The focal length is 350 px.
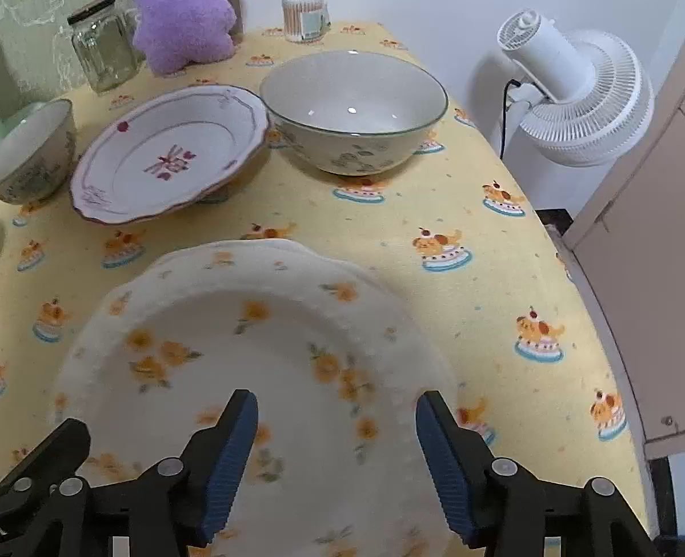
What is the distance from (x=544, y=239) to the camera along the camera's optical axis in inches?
9.49

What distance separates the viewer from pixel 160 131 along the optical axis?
28.7 centimetres

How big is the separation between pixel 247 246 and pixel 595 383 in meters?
0.236

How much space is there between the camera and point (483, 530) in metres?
0.058

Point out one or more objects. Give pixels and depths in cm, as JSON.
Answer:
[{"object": "white fan", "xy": [579, 95], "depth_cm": 41.6}, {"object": "pink-patterned plate", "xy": [172, 151], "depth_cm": 27.4}]

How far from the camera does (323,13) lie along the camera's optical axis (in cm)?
38.5

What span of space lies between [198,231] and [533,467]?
266mm

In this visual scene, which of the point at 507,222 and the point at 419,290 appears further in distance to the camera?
the point at 507,222

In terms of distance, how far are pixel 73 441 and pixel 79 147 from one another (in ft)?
1.176

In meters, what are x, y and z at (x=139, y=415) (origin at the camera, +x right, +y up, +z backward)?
(-0.105, -0.068, -0.149)

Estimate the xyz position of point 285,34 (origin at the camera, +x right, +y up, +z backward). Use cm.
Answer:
(-7.7, 34.9, -40.7)

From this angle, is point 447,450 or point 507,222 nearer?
point 447,450

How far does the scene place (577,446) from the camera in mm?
163

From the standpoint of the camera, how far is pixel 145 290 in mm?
164

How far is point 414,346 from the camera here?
0.154 m

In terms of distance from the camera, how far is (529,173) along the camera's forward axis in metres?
0.933

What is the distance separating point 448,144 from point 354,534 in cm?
29.9

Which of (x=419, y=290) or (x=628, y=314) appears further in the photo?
(x=628, y=314)
